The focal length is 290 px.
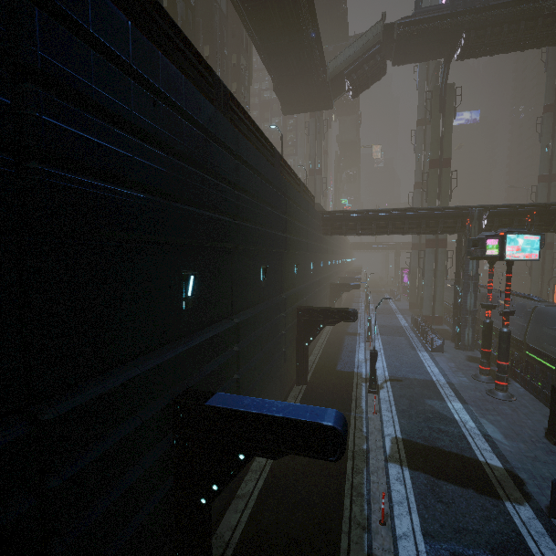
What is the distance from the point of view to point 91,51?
168 inches

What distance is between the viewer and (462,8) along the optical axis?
26.2 m

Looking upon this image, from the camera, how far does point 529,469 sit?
35.8 ft

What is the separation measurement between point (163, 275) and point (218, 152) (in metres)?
3.86

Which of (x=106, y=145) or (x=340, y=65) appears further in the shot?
(x=340, y=65)

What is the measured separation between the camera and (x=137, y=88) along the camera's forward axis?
5115mm

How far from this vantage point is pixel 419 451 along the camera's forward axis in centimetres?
1194

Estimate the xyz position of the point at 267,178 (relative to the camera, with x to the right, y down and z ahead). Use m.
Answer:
(-0.41, -4.06, 12.01)

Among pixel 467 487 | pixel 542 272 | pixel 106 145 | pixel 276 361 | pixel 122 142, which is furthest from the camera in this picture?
pixel 542 272

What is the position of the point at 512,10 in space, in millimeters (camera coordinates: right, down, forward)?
(20550, -23389, 25698)

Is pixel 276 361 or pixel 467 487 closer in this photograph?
pixel 467 487

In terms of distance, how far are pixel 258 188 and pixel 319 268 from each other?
18.4 m

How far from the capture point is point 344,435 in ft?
17.1

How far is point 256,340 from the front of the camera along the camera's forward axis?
11111 mm

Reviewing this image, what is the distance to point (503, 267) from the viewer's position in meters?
76.0

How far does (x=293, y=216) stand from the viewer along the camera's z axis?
54.0 feet

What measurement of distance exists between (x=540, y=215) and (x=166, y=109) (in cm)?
2826

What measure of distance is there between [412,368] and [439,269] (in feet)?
57.0

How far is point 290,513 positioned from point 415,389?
463 inches

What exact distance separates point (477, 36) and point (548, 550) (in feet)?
122

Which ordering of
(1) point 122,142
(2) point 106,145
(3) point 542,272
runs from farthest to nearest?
(3) point 542,272
(1) point 122,142
(2) point 106,145

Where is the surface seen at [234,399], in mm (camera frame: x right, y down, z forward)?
(-927, 2579, 6164)

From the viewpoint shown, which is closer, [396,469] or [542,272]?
[396,469]
